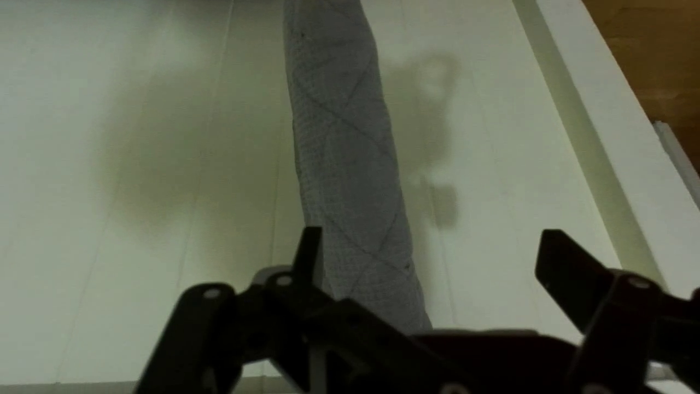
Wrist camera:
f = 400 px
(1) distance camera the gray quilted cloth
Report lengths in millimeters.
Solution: 205 mm
